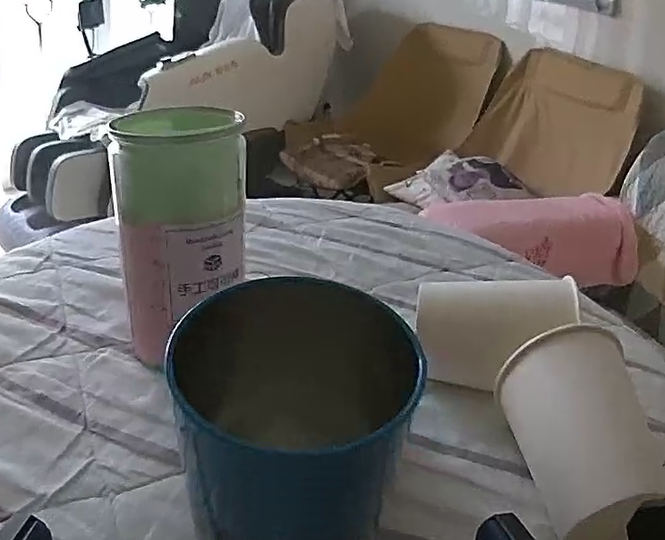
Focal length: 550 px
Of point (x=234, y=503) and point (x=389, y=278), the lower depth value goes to point (x=234, y=503).
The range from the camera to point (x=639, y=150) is 1287 mm.
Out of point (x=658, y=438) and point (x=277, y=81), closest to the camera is point (x=658, y=438).
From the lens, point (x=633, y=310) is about 1159 mm away.
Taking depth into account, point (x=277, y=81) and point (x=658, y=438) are 1835 mm apart.
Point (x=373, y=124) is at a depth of 2120 mm.
